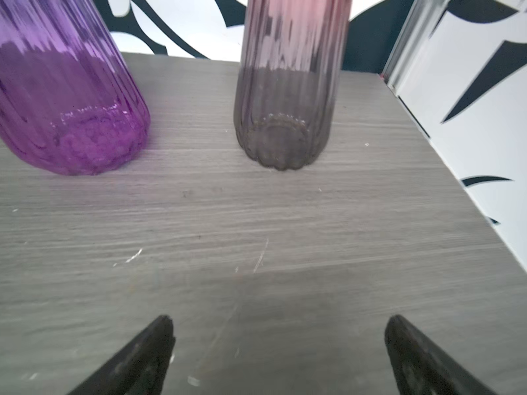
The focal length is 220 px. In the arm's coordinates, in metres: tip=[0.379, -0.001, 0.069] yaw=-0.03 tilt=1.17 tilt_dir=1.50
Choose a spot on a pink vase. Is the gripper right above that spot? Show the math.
Pink vase: at (294, 40)
Where the gripper would land: (270, 351)
Error right in the picture ~ 0.005 m
Error up in the picture ~ 0.158 m
Picture right, in the arm's axes = (cos(yaw), sin(yaw)) = (cos(-0.03), sin(-0.03)) = (1.000, -0.030)
Picture up, in the arm's axes = (-sin(yaw), cos(yaw)) = (0.030, 1.000)
Move = error right * picture right + error up * picture up = 0.005 * (1.000, -0.030) + 0.158 * (0.030, 1.000) = (0.010, 0.158) m
New position = tip + move = (0.379, -0.001) + (0.010, 0.158) = (0.389, 0.157) m
Distance to move = sqrt(0.010**2 + 0.158**2) = 0.158 m
Lined up (within 0.02 m)? 0.158 >= 0.02, so no
